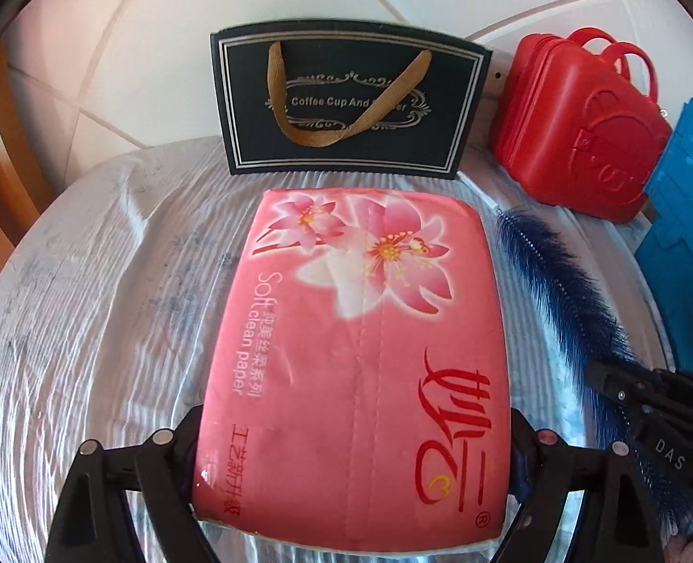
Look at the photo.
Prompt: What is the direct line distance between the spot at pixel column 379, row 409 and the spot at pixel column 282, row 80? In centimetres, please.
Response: 27.5 centimeters

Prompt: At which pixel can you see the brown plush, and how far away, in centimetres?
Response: This image doesn't seem to have a brown plush in it.

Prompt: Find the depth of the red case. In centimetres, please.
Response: 21.7 centimeters

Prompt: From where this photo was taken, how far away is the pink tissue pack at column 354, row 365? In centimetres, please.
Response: 7.9 centimeters

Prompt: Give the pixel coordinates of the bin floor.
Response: I don't see the bin floor anywhere in the frame.

